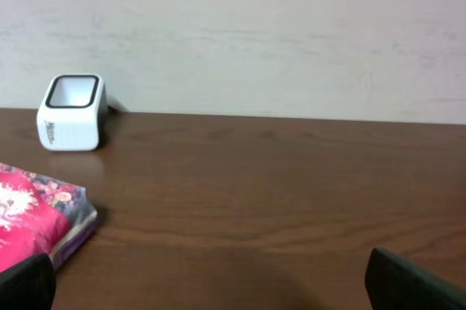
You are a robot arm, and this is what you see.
From the viewpoint of this photo, the white barcode scanner is 45.1 centimeters away.
In the left-right direction, the white barcode scanner is displaced from the claw by 19.6 centimeters to the left.
